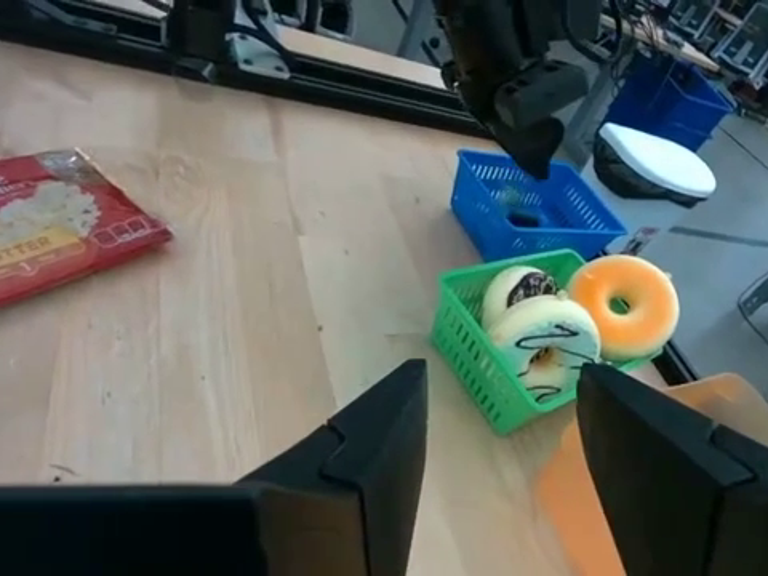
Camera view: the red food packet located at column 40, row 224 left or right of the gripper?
left
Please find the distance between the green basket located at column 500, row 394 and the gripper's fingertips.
22.1 cm
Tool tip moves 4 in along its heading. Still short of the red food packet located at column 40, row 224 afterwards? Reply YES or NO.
YES
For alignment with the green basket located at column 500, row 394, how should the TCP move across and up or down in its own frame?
right: 2.0 cm; down: 11.8 cm
